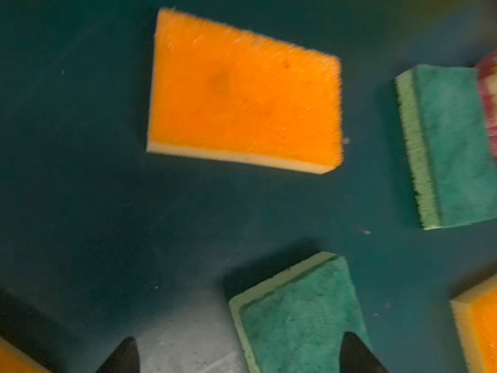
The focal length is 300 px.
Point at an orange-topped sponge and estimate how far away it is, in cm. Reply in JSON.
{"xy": [245, 92], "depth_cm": 17.3}
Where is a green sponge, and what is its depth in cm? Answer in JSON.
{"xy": [455, 172], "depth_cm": 22.4}
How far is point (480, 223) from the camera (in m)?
0.259
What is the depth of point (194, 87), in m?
0.161
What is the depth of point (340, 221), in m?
0.207
